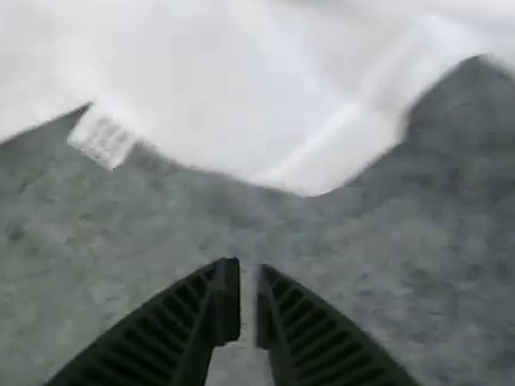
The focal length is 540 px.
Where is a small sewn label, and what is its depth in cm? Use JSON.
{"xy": [102, 137], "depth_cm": 18.2}
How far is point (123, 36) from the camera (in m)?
0.166
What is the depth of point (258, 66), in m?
0.169
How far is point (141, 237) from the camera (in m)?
0.200
